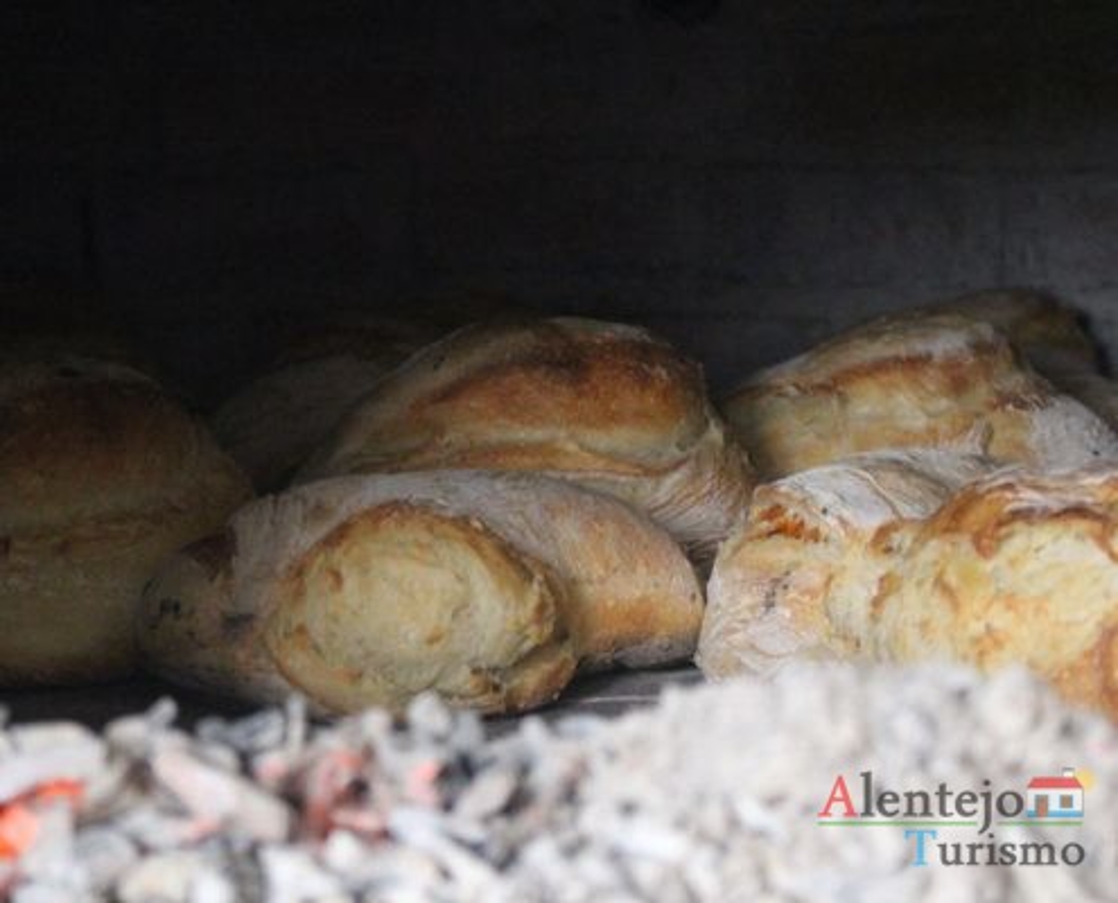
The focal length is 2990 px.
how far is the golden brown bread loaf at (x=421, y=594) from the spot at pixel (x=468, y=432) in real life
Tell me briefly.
My estimate is 0.19 metres.
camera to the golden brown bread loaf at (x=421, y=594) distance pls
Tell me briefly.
It's 1.38 metres away.
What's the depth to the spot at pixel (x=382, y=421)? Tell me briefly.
Looks like 1.58 metres.
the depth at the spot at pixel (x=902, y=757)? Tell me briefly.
0.93 metres from the camera.
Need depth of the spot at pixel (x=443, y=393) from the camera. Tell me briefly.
It's roughly 1.57 metres from the lens.
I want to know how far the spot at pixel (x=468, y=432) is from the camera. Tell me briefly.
The spot at pixel (x=468, y=432) sits about 1.56 metres away.
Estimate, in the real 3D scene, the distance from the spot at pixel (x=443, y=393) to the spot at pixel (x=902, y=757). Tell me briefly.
0.67 metres
